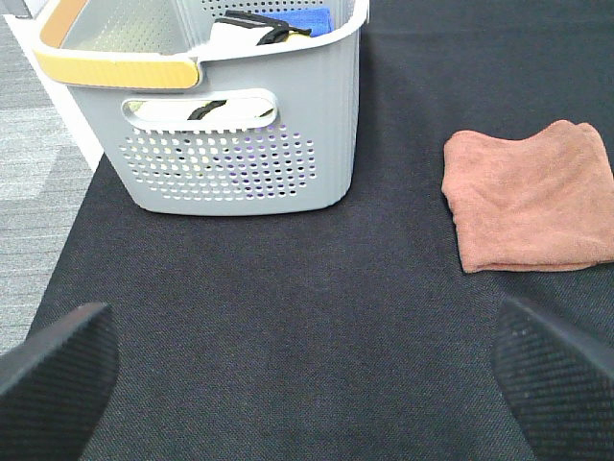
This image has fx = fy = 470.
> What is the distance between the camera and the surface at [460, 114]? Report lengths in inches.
21 inches
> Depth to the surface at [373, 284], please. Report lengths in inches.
16 inches
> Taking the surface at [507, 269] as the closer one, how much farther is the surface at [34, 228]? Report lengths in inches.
39 inches
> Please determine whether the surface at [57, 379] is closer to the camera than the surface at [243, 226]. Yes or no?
yes
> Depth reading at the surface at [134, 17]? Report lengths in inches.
20 inches
